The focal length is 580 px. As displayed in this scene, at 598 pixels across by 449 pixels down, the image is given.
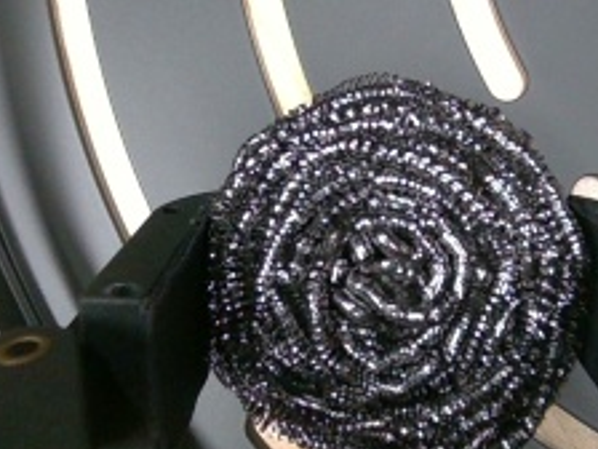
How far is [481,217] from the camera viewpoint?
0.216 feet

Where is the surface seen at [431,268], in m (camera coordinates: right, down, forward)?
(0.015, 0.005, 0.066)

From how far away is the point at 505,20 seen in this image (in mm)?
112

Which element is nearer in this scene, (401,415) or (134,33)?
(401,415)

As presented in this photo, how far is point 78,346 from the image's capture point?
67 mm

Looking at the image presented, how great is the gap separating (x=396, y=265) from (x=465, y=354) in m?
0.013

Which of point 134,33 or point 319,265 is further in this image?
point 134,33

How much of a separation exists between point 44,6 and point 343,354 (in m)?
0.101

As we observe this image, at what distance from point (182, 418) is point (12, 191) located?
7.5 centimetres

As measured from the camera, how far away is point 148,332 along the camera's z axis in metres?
0.065

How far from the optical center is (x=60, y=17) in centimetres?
12.3

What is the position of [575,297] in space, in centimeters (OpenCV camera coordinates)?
(3.4, 0.9, 6.9)

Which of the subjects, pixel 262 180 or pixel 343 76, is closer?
pixel 262 180

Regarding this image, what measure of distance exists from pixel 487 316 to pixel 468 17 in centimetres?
7.1

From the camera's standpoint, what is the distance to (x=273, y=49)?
0.118 m

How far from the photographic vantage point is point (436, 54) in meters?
0.114

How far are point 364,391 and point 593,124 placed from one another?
0.256 feet

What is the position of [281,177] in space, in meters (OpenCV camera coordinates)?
(-0.002, -0.006, 0.070)

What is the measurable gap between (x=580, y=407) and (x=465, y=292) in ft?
0.229

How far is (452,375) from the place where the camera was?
0.066 m

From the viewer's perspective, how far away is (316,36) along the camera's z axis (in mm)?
117
